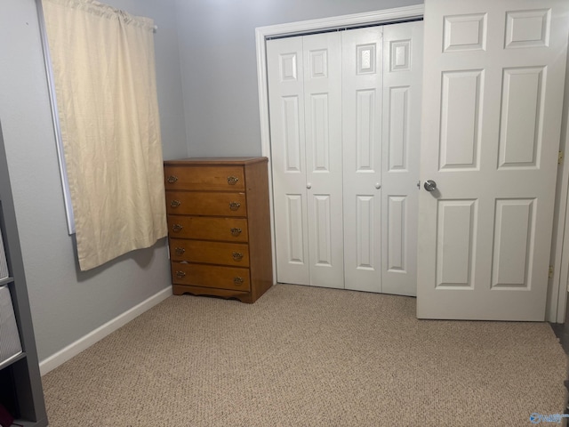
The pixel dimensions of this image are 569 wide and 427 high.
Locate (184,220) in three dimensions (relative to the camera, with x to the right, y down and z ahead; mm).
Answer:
(-753, 50, 3346)

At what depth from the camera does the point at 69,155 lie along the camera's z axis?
8.11ft

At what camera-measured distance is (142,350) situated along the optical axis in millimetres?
2664

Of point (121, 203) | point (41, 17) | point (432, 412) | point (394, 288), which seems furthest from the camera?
point (394, 288)

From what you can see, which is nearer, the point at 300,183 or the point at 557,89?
the point at 557,89

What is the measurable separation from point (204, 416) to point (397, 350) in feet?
3.74

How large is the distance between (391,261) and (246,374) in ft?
4.91

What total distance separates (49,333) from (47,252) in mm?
453

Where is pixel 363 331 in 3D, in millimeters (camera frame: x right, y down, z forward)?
(495, 741, 2795)

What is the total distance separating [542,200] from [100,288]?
9.08 ft

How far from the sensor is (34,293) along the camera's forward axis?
7.79 ft

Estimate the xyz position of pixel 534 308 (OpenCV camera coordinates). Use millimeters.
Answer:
(1562, 591, 2773)

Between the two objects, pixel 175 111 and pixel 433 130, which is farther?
pixel 175 111

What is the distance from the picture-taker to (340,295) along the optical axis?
340 cm

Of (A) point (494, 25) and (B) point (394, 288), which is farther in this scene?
(B) point (394, 288)

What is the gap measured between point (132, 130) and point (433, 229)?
2.03 meters

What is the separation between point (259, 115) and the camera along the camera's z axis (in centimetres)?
345

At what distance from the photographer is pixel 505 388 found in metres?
2.14

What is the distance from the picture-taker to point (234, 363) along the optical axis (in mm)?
2473

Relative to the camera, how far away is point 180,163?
324 cm

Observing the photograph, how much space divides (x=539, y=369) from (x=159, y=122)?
9.23 feet

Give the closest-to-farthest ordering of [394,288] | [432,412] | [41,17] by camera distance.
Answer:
[432,412] < [41,17] < [394,288]

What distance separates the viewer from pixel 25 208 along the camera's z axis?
2309 millimetres
